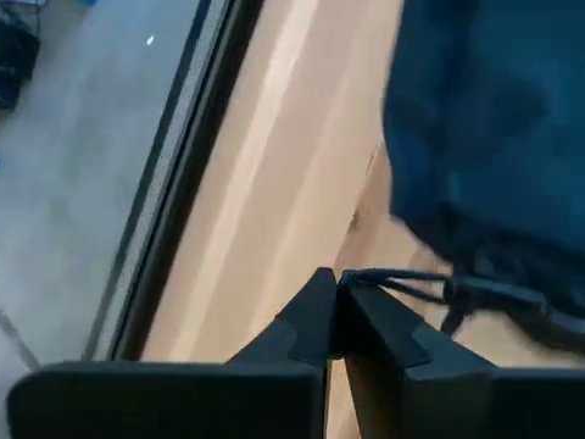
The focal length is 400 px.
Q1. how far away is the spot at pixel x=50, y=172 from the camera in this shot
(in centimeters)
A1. 201.1 cm.

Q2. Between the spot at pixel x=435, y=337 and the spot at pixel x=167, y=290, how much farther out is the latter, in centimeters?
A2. 26.8 cm.

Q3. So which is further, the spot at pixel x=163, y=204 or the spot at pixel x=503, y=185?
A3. The spot at pixel x=163, y=204.

